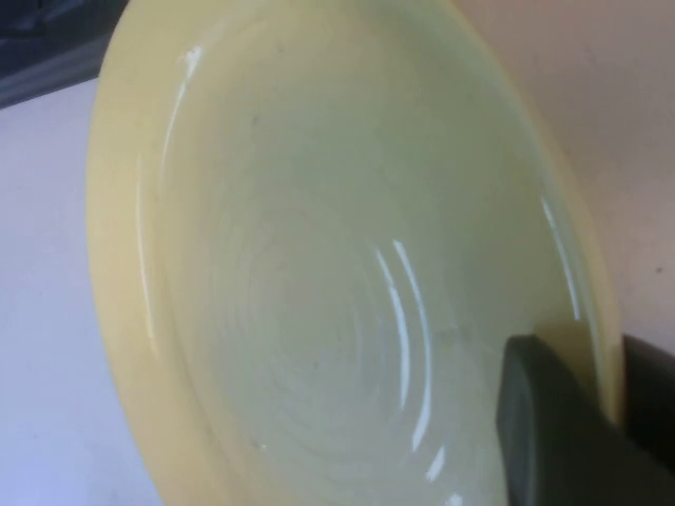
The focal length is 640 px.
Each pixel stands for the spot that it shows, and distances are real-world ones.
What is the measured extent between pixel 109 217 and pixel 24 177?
0.404 feet

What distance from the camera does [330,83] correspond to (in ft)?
0.52

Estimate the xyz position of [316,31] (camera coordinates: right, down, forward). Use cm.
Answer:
(-0.3, -5.6, 15.6)

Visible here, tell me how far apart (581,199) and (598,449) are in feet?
0.23

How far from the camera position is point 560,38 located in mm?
136

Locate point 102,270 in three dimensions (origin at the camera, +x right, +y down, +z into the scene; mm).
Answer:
(-76, 3, 214)

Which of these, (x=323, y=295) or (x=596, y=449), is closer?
(x=596, y=449)

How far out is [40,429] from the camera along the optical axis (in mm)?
334

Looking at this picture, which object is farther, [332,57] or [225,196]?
[225,196]

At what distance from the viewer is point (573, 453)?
0.07 meters

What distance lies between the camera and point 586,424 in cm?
8.3

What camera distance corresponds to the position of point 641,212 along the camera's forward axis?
13.1 cm

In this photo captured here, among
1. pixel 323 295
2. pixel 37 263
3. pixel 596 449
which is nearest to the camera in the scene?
pixel 596 449

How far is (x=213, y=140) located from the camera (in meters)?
0.19

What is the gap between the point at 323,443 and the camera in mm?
181

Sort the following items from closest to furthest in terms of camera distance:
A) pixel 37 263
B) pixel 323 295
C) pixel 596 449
pixel 596 449
pixel 323 295
pixel 37 263

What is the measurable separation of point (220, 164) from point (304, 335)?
5.6cm

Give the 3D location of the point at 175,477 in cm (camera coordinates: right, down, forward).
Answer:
(-5.1, 7.2, 21.2)

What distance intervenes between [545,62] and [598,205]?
3.3 cm

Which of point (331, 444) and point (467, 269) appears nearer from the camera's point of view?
point (467, 269)

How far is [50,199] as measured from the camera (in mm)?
294

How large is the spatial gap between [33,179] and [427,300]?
0.740 feet

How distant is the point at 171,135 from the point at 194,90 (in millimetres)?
18
